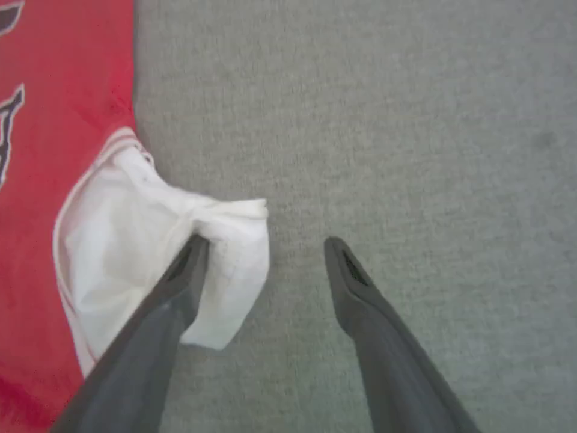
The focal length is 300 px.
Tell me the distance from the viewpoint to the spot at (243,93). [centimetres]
Roughly 14.1 centimetres.
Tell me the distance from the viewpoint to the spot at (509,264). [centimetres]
Roughly 11.5 centimetres.
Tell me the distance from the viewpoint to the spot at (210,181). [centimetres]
Roughly 13.2 centimetres.
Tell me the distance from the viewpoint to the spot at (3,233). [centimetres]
Roughly 13.6 centimetres.
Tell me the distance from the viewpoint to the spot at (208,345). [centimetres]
Roughly 11.6 centimetres.
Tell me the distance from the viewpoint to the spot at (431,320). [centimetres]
Roughly 11.2 centimetres.
